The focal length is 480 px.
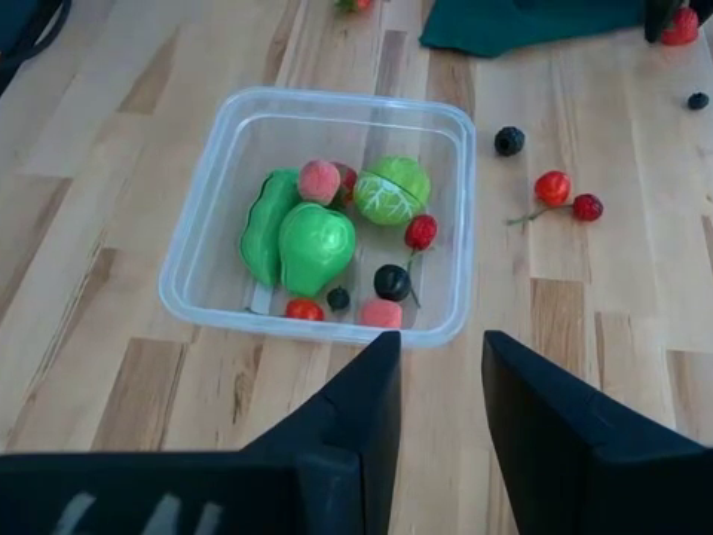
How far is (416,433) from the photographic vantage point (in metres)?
0.296

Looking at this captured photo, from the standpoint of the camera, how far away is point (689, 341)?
310 mm

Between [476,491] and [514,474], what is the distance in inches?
8.86

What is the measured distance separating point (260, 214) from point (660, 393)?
0.293 metres

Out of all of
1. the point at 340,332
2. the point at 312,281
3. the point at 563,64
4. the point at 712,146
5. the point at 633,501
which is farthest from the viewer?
the point at 563,64

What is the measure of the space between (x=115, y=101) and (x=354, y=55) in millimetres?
218

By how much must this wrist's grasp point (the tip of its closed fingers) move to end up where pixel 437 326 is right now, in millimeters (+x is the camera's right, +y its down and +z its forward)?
(35, 21, 217)

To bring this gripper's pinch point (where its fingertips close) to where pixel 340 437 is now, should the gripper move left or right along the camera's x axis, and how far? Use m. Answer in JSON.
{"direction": "left", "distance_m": 0.022}

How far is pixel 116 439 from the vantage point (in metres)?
0.307

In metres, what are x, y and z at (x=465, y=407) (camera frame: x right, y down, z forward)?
(0.070, 0.089, 0.300)

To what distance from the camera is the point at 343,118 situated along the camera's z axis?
1.321 ft

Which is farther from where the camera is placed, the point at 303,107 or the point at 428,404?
the point at 303,107

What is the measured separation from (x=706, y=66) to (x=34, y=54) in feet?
2.083

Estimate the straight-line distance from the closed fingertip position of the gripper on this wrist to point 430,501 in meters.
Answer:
0.210

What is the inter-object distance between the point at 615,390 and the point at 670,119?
0.850 ft

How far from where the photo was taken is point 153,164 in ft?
1.331

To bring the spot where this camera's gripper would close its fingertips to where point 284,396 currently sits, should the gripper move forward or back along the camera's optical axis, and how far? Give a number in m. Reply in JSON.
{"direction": "forward", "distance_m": 0.204}

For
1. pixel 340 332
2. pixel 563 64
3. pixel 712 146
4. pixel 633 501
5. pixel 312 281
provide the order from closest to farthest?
pixel 633 501, pixel 340 332, pixel 312 281, pixel 712 146, pixel 563 64

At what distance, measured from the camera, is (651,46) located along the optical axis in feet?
1.466

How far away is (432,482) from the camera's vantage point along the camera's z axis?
0.283m

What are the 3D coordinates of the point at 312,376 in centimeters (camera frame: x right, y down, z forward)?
(-2.8, 7.1, 31.6)

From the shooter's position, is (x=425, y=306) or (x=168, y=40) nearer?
(x=425, y=306)

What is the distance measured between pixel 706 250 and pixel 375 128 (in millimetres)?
276

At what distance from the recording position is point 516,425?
0.080 metres

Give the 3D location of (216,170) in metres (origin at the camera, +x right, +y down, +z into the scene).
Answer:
(-0.107, -0.075, 0.379)

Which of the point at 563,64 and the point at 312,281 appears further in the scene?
the point at 563,64

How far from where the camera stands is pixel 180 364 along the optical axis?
0.326m
